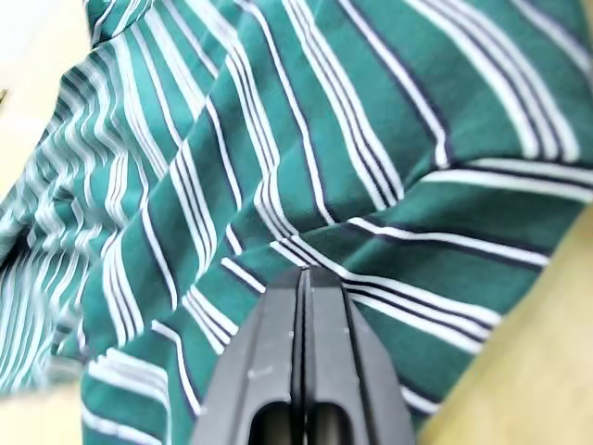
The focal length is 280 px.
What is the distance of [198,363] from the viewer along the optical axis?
0.11m

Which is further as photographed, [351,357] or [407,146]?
[407,146]

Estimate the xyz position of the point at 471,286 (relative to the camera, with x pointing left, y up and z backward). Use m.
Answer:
(-0.051, -0.013, -0.084)

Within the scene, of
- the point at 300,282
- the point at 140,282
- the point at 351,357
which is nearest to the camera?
the point at 351,357

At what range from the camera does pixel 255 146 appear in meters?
0.13

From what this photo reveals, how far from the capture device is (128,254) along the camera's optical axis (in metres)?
0.14

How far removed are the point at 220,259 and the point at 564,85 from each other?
12.4 cm

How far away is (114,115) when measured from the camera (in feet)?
0.70

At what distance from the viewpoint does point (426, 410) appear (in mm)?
86

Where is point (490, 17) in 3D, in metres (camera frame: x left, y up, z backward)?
(-0.056, 0.066, -0.081)

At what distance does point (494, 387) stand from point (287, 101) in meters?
0.12

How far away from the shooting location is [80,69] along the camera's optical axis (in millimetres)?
275

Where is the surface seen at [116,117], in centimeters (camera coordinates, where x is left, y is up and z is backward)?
(13.9, 9.4, -21.2)

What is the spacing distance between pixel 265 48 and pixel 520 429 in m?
0.17

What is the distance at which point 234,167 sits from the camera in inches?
5.19

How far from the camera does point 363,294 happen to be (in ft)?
0.31

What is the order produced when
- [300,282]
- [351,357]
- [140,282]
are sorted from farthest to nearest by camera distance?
[140,282]
[300,282]
[351,357]

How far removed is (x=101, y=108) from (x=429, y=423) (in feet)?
1.02

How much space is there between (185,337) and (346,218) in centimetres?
8.2

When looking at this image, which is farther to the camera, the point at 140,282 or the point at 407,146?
the point at 140,282

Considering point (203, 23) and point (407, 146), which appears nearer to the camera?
point (407, 146)

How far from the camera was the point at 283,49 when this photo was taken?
0.12 metres
